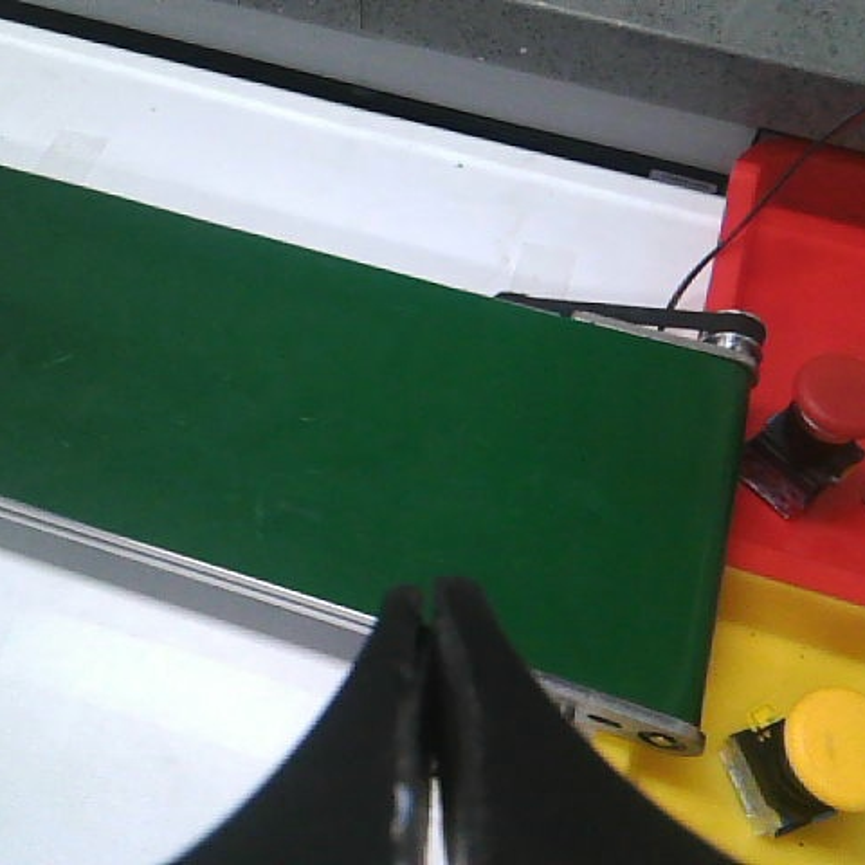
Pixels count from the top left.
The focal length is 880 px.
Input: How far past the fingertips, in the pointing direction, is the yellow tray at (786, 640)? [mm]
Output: 218 millimeters
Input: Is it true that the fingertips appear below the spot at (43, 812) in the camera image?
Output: no
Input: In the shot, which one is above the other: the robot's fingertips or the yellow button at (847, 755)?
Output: the robot's fingertips
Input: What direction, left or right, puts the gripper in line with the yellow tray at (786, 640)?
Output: right
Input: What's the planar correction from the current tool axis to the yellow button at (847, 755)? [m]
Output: right 0.129 meters and down 0.128 meters
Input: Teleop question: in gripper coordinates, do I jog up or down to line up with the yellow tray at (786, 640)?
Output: down
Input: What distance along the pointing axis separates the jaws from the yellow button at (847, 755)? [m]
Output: 0.127 meters
